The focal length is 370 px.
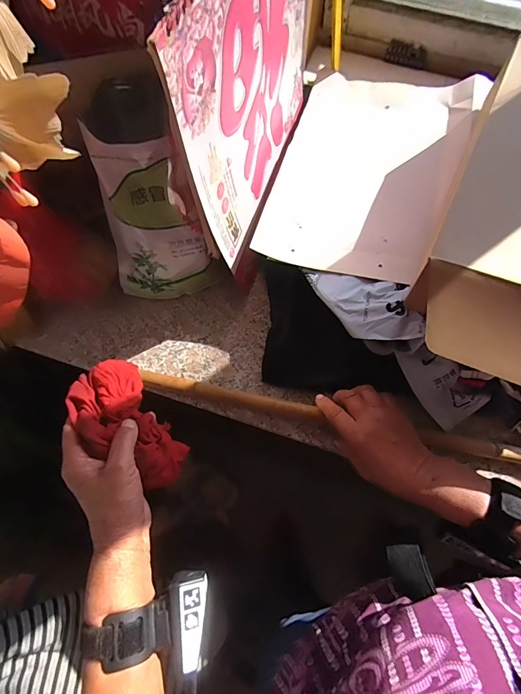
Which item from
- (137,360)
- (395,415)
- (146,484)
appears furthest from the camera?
(137,360)

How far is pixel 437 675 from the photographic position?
0.680 ft

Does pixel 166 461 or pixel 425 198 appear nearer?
pixel 166 461

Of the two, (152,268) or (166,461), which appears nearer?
(166,461)

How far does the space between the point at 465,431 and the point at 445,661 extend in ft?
1.057

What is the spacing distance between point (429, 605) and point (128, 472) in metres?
0.249

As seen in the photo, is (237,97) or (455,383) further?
(455,383)

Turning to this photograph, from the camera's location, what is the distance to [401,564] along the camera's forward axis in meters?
0.345

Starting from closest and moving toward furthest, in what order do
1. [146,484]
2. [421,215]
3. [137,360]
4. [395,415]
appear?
1. [146,484]
2. [395,415]
3. [421,215]
4. [137,360]

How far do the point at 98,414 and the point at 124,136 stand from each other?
300 millimetres

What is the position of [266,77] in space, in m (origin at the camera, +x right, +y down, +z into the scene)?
(0.007, -0.315, 0.432)

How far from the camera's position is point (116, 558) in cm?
29.5

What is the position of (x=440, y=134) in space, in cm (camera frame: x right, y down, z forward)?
(25.6, -30.3, 52.5)

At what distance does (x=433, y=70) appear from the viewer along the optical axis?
1.949 ft

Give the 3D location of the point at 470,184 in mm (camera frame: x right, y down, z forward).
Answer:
(316, -244, 556)

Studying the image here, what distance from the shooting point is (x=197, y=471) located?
109.9cm

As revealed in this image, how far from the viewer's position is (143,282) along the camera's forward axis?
48.9cm

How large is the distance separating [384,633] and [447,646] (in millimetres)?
38

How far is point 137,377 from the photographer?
1.354 feet

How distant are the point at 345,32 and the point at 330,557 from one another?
127.5 centimetres

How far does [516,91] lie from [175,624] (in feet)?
2.010

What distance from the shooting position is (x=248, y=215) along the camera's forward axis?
48.3 centimetres

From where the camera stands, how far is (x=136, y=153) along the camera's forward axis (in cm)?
34.0
